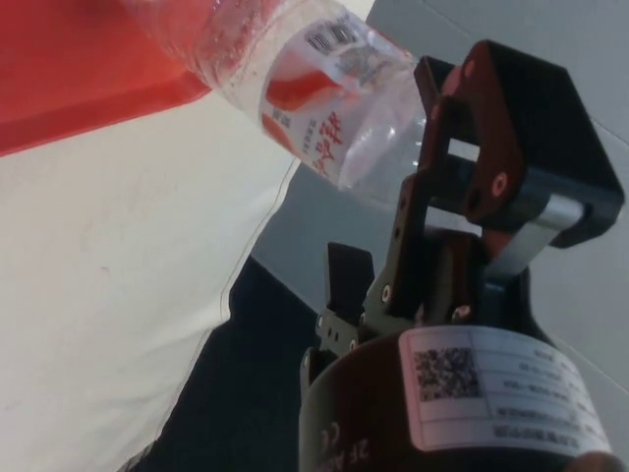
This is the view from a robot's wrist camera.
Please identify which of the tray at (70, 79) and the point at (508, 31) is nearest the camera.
That would be the tray at (70, 79).
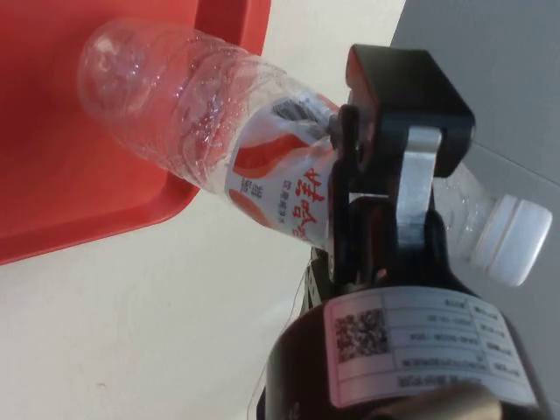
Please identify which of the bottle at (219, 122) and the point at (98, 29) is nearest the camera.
That would be the bottle at (219, 122).
